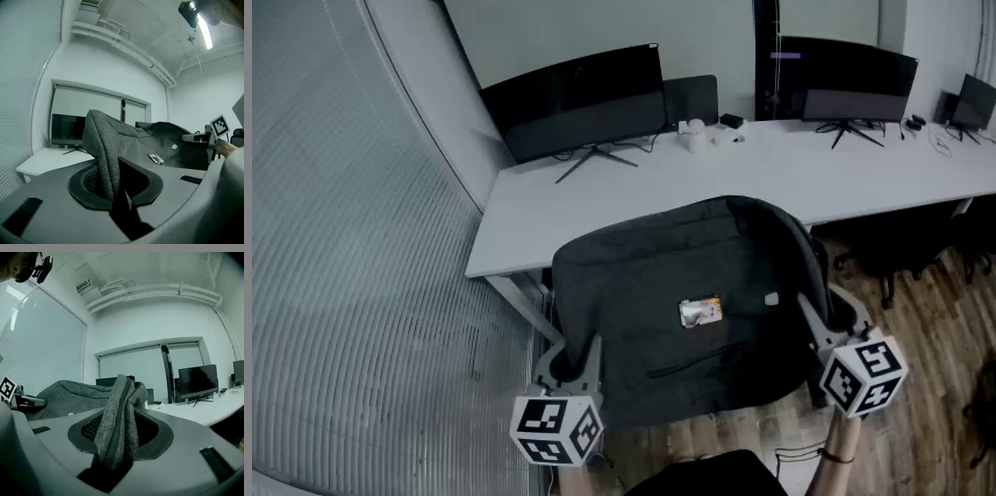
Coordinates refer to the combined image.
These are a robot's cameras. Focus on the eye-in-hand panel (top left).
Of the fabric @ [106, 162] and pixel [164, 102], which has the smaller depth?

The fabric @ [106, 162] is in front.

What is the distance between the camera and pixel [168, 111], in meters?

Pixel [168, 111] sits about 2.445 m away.

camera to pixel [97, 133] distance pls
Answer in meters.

Its depth is about 0.102 m.

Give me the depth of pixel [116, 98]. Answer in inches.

About 56.8 in from the camera.

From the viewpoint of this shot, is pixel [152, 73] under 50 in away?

no

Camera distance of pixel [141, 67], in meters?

It's 1.801 m away.

